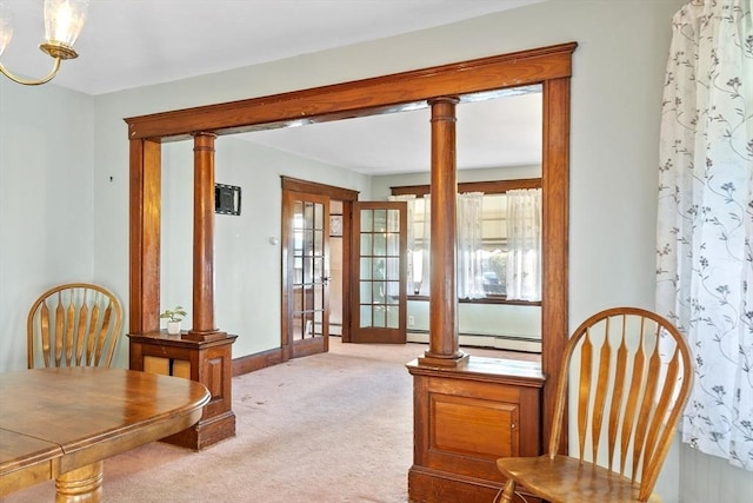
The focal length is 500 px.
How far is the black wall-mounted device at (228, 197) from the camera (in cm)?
500.2
